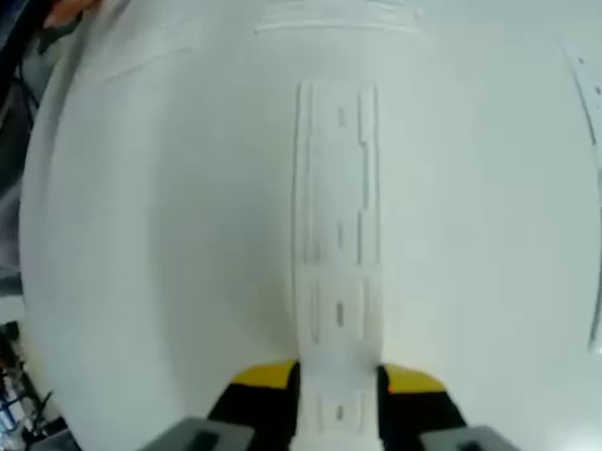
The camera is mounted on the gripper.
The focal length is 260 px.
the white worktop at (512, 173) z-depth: 4.3 in.
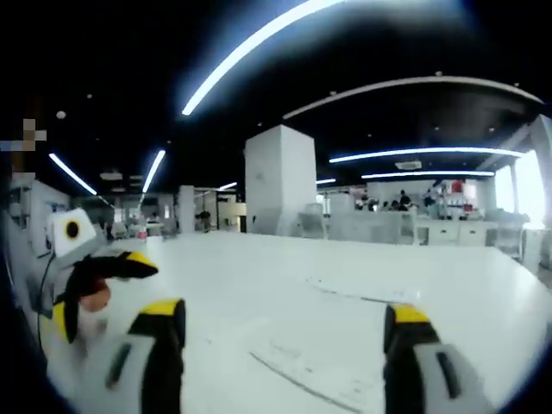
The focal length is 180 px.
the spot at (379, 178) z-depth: 186.2 in.
